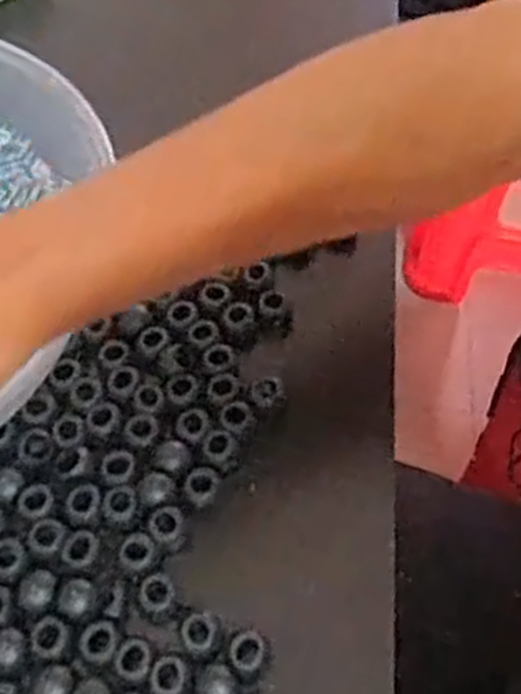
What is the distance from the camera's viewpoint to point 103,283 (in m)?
0.25

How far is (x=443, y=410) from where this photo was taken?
127.4 cm

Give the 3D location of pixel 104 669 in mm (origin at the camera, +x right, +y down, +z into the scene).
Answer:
(-50, 103, 320)

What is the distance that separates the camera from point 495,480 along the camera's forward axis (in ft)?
3.03

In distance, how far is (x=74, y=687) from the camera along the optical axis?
1.041 ft

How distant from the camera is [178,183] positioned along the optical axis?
0.813 ft

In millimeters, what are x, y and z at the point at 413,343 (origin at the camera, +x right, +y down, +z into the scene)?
(217, -7, 1270)

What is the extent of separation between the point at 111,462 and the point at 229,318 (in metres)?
0.07

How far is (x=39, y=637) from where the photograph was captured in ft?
1.07

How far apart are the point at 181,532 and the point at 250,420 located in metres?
0.05

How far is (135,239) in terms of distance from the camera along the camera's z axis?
0.25 m

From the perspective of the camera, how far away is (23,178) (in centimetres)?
40.6

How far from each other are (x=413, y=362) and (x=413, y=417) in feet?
0.25

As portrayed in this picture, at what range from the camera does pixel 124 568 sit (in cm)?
33.5

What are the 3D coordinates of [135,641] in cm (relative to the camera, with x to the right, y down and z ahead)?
(-4.1, 9.6, 32.4)
